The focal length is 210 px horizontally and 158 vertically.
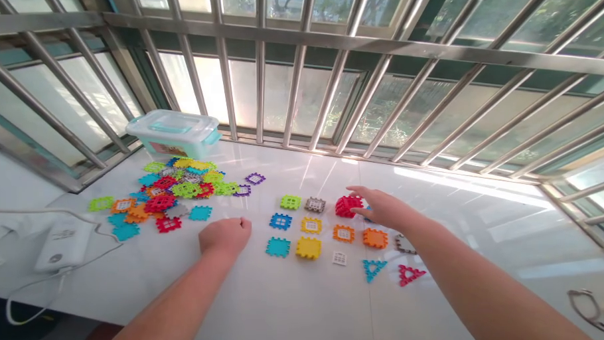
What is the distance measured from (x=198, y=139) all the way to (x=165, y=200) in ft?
0.822

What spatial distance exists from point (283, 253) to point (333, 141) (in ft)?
1.823

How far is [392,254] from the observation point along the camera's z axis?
502 mm

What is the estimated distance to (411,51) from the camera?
477 millimetres

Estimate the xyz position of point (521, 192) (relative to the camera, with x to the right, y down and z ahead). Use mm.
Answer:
(758, 105, 803)

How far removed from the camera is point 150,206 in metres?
0.474

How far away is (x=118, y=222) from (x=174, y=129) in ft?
1.201

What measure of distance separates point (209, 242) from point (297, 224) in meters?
0.216

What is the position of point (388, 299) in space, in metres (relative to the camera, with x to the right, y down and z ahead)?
(0.173, 0.345, 0.427)

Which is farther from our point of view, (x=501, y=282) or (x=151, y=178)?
(x=151, y=178)

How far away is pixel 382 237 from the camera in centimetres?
51.7

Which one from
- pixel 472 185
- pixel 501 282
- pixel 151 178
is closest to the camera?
pixel 501 282

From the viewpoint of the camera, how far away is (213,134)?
634 millimetres

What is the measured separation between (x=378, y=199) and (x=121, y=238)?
586mm

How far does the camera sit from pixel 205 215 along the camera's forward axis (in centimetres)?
50.3

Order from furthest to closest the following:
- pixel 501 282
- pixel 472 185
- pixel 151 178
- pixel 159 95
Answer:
pixel 472 185, pixel 159 95, pixel 151 178, pixel 501 282

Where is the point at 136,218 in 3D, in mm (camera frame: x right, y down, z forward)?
(-406, 156, 458)

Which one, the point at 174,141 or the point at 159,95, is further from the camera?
the point at 159,95

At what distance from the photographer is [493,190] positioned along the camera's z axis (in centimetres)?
81.9

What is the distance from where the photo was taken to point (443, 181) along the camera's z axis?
2.705 ft

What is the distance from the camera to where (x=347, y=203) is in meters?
0.544

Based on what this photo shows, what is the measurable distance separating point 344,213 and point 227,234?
0.997ft

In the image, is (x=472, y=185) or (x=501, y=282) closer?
(x=501, y=282)
